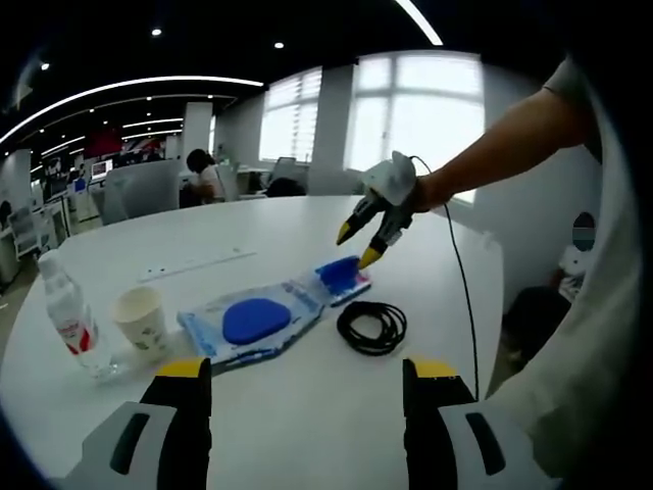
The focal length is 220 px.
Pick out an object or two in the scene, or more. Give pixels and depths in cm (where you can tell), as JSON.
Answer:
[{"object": "small blue tissue pack", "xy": [342, 276], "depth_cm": 42.5}, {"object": "coiled black cable", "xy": [370, 327]}, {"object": "round white worktop", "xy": [255, 398], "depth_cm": 20.1}, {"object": "white paper cup", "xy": [141, 319], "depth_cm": 17.4}, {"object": "red label", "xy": [85, 336]}]

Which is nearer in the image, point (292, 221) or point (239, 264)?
point (239, 264)

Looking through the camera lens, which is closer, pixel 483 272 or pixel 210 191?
pixel 483 272

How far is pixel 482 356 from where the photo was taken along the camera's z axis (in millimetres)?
264

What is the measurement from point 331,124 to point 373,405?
3273 millimetres

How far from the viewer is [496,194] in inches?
55.92

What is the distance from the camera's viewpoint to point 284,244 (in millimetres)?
580

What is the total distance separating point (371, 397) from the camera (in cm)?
21.5

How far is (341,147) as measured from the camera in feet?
8.869

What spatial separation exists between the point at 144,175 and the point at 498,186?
260.0 cm

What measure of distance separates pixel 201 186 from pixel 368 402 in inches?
93.51

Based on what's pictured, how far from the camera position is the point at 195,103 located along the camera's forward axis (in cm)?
382.6

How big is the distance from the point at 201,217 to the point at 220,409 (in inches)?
28.45

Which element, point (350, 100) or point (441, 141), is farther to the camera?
point (350, 100)

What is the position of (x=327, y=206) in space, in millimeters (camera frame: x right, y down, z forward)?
(36, -238, 1013)

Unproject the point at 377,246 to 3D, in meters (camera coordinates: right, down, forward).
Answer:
(0.099, -0.018, 0.363)

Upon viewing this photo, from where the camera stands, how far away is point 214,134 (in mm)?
5186

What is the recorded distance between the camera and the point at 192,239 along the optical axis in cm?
55.6
